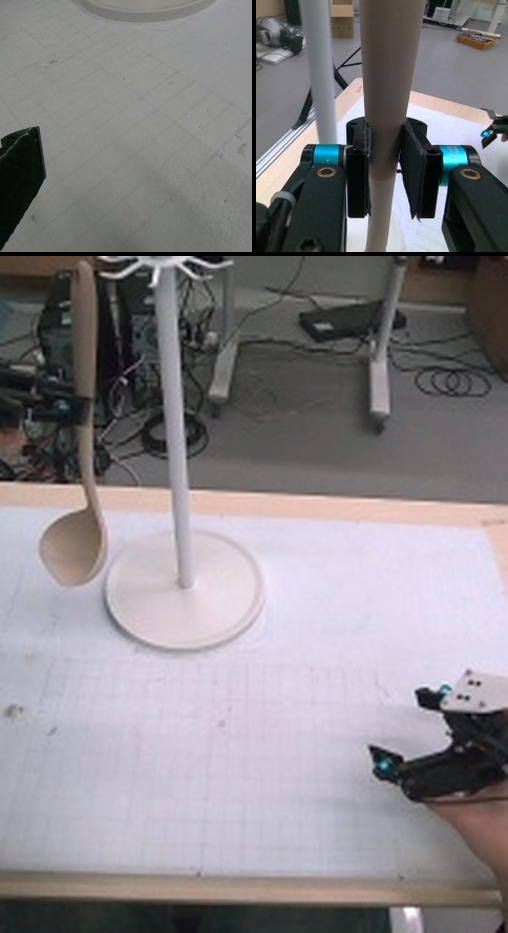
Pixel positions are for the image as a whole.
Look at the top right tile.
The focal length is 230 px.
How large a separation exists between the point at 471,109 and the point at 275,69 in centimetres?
187.5

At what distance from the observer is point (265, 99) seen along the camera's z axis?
5.506 ft

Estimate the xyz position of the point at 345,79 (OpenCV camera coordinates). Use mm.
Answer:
(-315, -401, 1941)

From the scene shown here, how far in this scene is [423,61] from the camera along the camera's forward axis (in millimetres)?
2506

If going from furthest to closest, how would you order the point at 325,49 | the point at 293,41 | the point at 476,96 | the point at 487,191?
1. the point at 293,41
2. the point at 476,96
3. the point at 325,49
4. the point at 487,191

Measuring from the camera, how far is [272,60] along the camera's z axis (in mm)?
2097

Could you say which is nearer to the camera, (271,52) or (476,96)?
(476,96)

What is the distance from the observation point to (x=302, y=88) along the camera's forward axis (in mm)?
1841

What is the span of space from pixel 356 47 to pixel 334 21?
437 mm

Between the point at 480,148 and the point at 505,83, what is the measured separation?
6.555 ft

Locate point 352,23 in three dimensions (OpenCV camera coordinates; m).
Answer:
(-0.363, -1.228, 2.704)

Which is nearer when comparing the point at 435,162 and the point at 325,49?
the point at 435,162

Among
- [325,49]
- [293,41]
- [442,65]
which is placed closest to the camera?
[325,49]

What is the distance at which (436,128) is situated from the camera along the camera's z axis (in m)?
0.622

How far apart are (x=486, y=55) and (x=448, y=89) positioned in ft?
3.573

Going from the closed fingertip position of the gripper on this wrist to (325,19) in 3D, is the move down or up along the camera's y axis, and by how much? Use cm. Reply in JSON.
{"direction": "up", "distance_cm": 7.6}

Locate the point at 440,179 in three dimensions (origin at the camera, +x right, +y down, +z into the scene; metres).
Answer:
(0.019, 0.017, 0.076)

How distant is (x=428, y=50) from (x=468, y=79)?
0.699m

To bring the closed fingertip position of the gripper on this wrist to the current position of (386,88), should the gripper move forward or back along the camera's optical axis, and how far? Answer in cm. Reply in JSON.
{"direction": "back", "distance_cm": 3.3}

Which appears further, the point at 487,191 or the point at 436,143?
the point at 436,143

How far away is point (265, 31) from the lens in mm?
2178

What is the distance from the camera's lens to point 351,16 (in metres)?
2.631

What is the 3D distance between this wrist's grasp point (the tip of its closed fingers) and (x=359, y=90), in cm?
63.7

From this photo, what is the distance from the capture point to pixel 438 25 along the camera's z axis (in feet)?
11.653

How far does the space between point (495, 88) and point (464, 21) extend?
6.079 ft

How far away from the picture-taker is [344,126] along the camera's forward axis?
58.9 cm

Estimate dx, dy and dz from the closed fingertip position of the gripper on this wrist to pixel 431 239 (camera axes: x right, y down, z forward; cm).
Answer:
(8.4, 18.6, 28.0)
